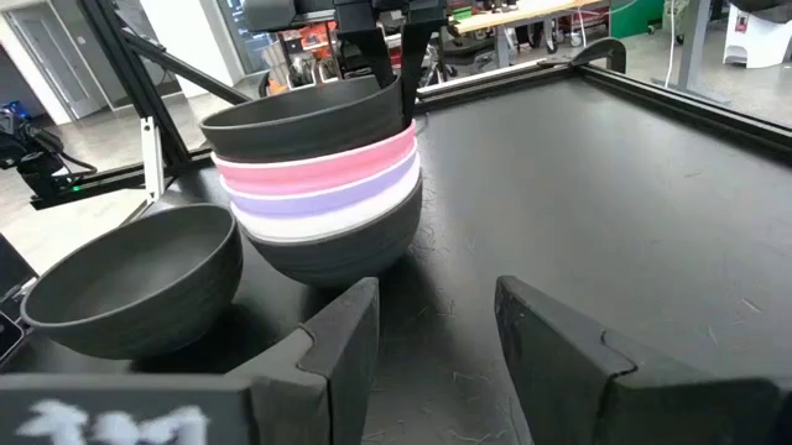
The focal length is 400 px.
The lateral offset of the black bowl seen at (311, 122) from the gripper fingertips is 0.060 metres left.
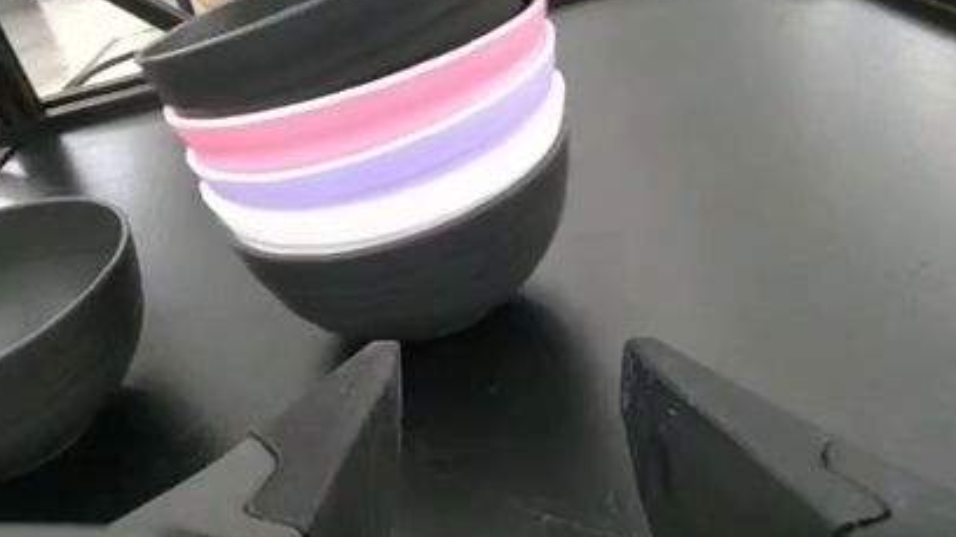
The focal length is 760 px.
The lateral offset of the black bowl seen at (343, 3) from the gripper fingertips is 0.039 metres left.
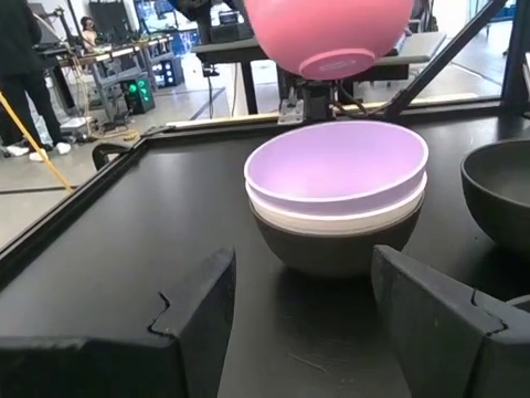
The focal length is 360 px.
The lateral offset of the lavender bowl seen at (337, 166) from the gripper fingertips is 0.051 metres right.
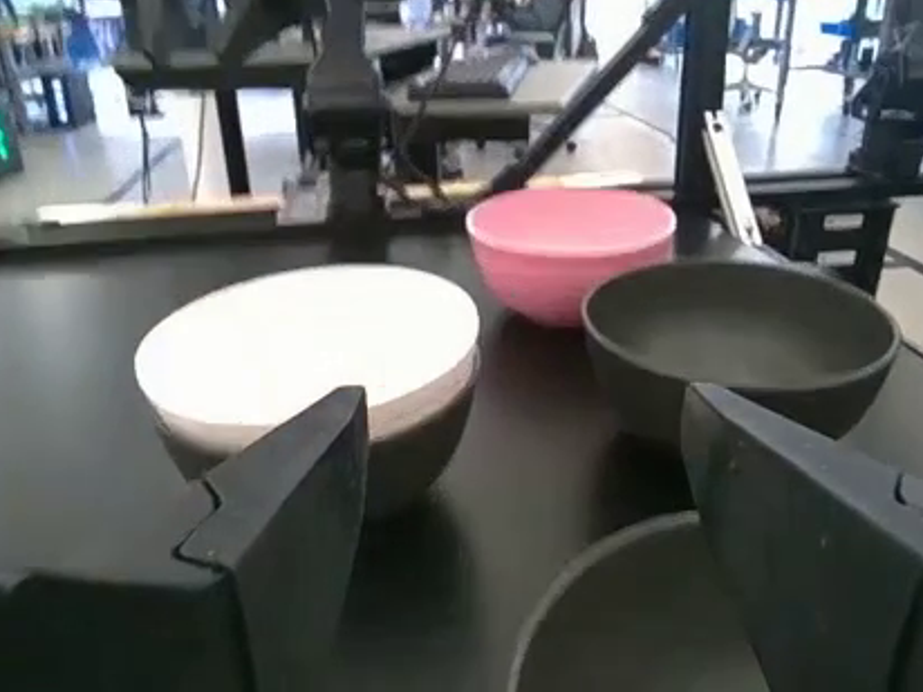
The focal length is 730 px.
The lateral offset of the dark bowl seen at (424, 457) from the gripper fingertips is 0.027 metres left.
